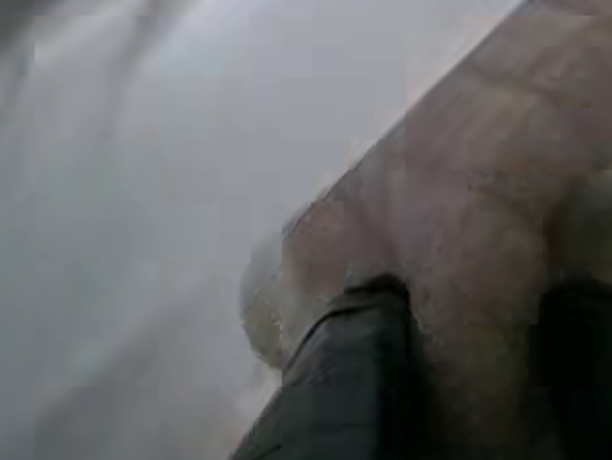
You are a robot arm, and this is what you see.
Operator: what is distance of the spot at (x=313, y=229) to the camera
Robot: 10.7 cm
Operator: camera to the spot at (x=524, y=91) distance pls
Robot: 9.2 cm
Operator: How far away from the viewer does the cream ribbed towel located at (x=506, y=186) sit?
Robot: 8.3 cm
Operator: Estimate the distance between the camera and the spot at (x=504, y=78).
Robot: 9.6 cm
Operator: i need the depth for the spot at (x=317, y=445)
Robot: 6.5 cm
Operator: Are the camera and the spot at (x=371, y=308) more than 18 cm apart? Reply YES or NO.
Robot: NO
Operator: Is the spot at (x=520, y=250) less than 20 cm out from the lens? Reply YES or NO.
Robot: YES
